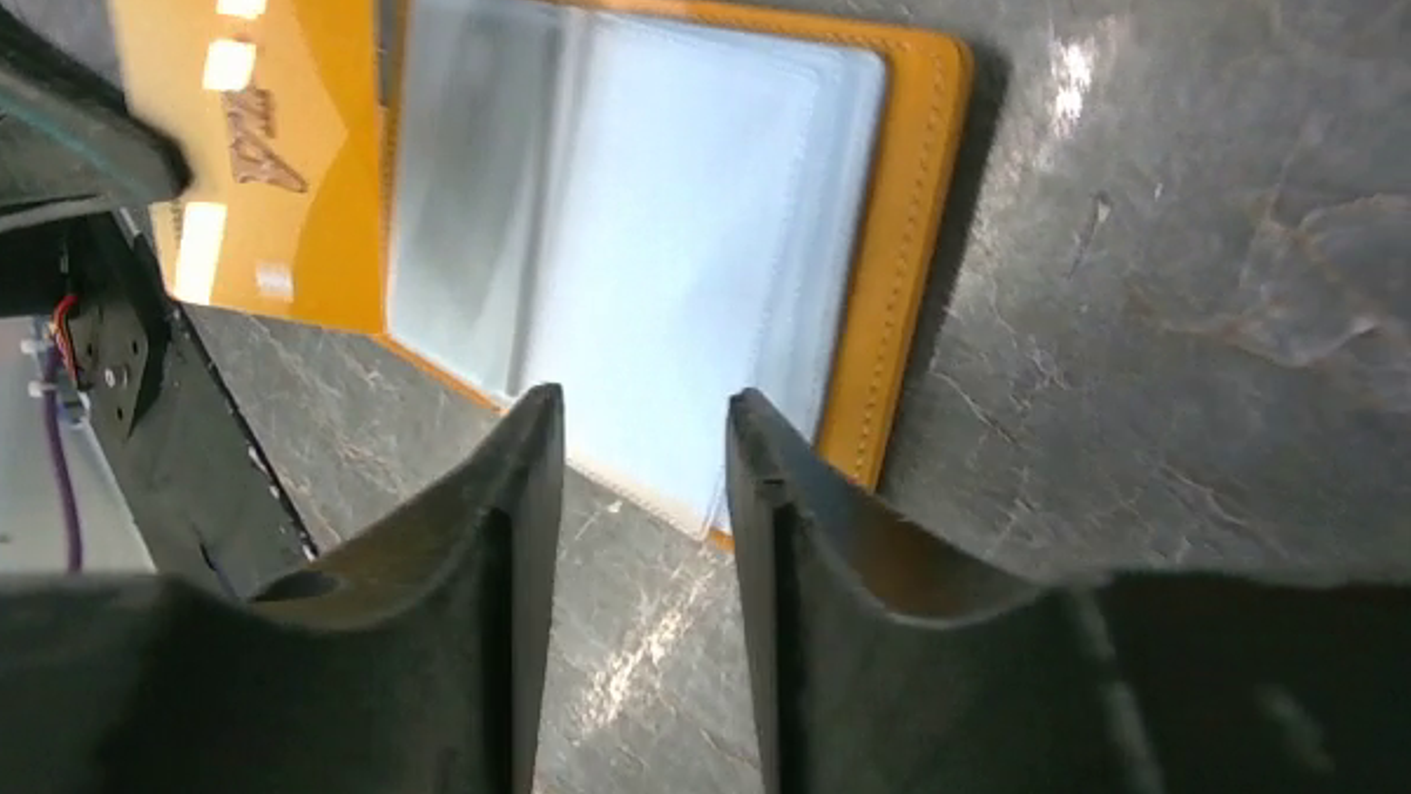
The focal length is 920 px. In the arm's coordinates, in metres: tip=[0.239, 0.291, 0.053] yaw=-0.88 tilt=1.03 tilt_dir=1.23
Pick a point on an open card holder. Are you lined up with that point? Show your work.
Open card holder: at (637, 250)
Going straight down, the gripper lands at: (749, 385)
Gap right in the image ~ -0.026 m
Gap up in the image ~ 0.025 m
Image right, in the arm's axes = (cos(yaw), sin(yaw)) = (cos(-0.88), sin(-0.88)) = (0.637, -0.771)
Image up, in the arm's axes = (-sin(yaw), cos(yaw)) = (0.771, 0.637)
Move = gap right * image right + gap up * image up = -0.026 * (0.637, -0.771) + 0.025 * (0.771, 0.637) = (0.003, 0.036) m
New position = tip + move = (0.239, 0.291) + (0.003, 0.036) = (0.242, 0.327) m
Length of the move = sqrt(0.003**2 + 0.036**2) = 0.036 m
Lined up (within 0.02 m)? 0.036 >= 0.02, so no
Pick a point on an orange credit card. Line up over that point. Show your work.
Orange credit card: at (238, 120)
Going straight down, the gripper lands at: (749, 385)
Gap right in the image ~ -0.089 m
Gap up in the image ~ 0.052 m
Image right, in the arm's axes = (cos(yaw), sin(yaw)) = (cos(-0.88), sin(-0.88)) = (0.637, -0.771)
Image up, in the arm's axes = (-sin(yaw), cos(yaw)) = (0.771, 0.637)
Move = gap right * image right + gap up * image up = -0.089 * (0.637, -0.771) + 0.052 * (0.771, 0.637) = (-0.017, 0.102) m
New position = tip + move = (0.239, 0.291) + (-0.017, 0.102) = (0.222, 0.393) m
Length of the move = sqrt((-0.017)**2 + 0.102**2) = 0.103 m
Already lined up (within 0.02 m)? 0.103 >= 0.02, so no
